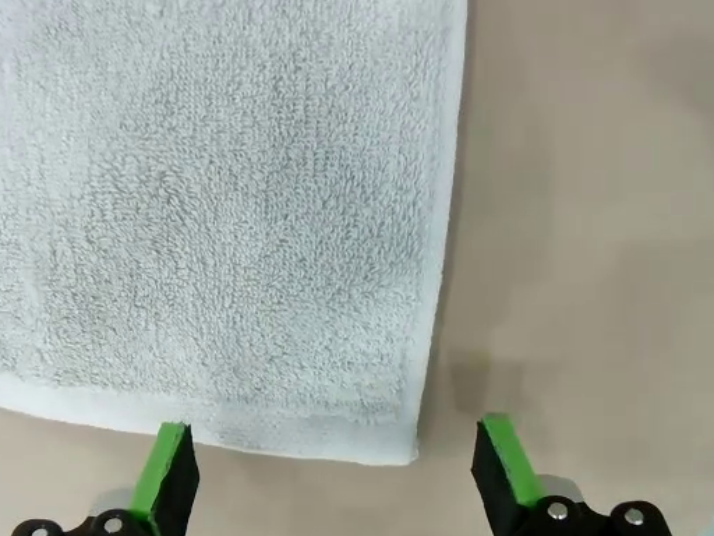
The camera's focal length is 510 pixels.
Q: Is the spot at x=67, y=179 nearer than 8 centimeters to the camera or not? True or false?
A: false
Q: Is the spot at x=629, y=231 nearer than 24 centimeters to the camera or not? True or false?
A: true
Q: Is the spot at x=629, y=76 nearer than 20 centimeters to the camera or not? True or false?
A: true
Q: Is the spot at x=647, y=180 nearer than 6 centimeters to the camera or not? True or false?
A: false
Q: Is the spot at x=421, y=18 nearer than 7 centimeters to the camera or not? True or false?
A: false
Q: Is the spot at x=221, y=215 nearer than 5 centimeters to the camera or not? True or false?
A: false
